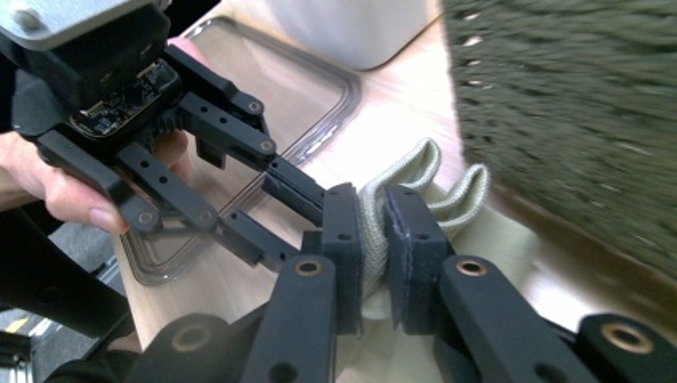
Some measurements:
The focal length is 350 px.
The distance from the camera to the spot at (361, 48) is 0.235 m.
Behind the spot at (227, 305), at a greater camera distance, sits the spot at (29, 275), by 0.174 m.
In the real scene, the spot at (29, 275) and the spot at (45, 251) are separated by 0.027 m, point to point.
A string stretched from the spot at (361, 48) to the spot at (417, 351) would measure 0.189 m.
Looking through the camera, the spot at (45, 251) is about 0.375 m away.
Looking through the camera, the spot at (417, 351) is about 0.131 m away.
In camera coordinates, the spot at (356, 146) has a depth of 0.219 m.
